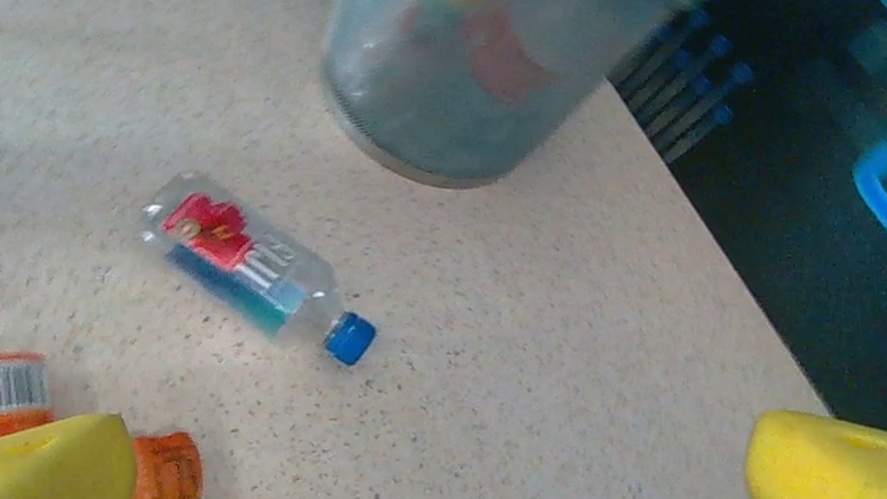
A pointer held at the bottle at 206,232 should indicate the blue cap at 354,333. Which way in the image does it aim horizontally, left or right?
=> Right
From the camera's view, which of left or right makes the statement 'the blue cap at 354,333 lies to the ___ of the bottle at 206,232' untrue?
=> Left
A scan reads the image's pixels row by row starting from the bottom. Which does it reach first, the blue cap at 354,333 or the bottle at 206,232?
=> The blue cap
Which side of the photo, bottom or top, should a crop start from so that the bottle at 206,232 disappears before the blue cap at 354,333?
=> Top
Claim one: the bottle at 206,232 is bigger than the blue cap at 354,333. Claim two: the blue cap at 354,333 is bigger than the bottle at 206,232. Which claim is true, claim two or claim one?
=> Claim one
